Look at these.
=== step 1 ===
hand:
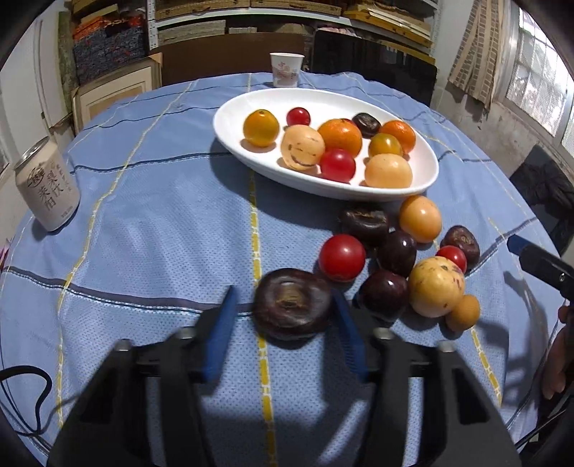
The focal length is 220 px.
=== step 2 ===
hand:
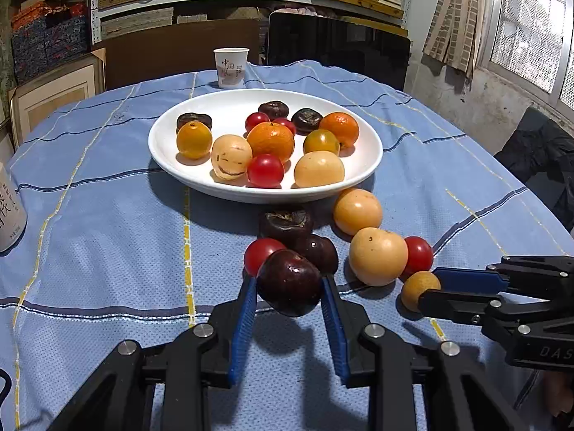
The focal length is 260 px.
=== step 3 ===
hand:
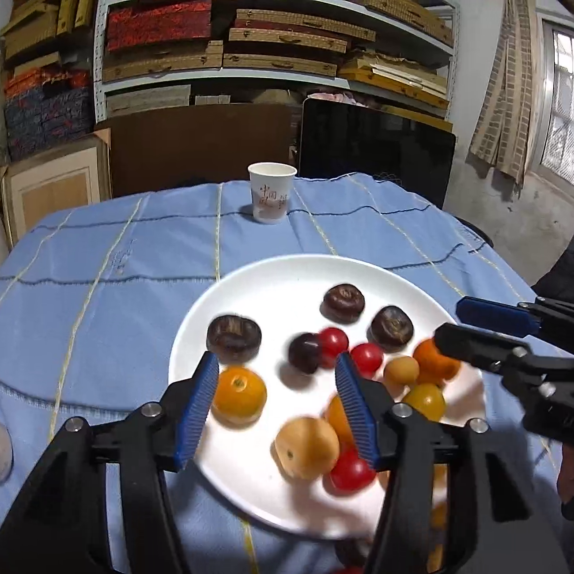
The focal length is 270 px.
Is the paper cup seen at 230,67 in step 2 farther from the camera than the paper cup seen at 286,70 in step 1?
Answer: yes
